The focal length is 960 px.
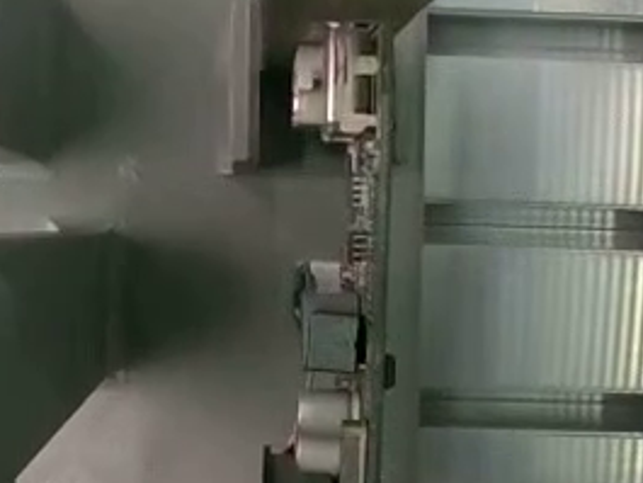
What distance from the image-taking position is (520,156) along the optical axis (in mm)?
208

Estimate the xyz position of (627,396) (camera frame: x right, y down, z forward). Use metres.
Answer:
(0.066, 0.034, 0.210)

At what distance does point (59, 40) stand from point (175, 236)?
0.05 meters

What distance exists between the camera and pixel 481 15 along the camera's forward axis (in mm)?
207

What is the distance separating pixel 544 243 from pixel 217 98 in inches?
3.00

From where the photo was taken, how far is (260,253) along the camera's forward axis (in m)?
0.20

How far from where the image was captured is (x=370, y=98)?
0.12 meters

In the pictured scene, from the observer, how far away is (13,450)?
71 millimetres

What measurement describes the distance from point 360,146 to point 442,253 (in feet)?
0.27

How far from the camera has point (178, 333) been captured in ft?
0.65

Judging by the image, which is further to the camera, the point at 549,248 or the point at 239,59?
the point at 549,248

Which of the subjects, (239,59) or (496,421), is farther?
(496,421)

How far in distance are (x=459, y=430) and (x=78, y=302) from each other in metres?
0.09

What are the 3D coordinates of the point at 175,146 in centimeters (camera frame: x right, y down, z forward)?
(-3.0, -1.9, 19.6)

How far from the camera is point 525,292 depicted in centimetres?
20.9

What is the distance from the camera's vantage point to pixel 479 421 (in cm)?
20.9

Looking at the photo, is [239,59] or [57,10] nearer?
[239,59]

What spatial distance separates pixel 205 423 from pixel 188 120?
0.06 meters

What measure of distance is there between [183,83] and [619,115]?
0.09m

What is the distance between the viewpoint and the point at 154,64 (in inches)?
7.70

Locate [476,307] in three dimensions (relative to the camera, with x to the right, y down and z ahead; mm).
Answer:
(33, 14, 208)
